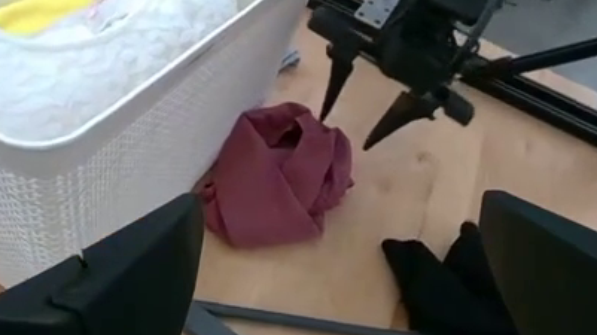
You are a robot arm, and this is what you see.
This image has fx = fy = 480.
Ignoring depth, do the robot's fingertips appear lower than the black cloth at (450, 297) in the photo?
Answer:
no
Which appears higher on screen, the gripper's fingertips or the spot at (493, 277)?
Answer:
the gripper's fingertips
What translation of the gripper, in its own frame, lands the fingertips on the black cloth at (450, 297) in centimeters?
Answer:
13.0 centimetres right, 23.9 centimetres down, 25.8 centimetres forward
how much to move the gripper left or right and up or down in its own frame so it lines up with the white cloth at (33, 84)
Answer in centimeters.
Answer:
21.2 centimetres left, 4.2 centimetres down
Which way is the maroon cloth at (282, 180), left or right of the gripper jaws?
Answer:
left
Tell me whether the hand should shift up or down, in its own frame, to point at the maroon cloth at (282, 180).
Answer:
down
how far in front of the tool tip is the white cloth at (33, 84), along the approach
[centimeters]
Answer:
26.1 centimetres
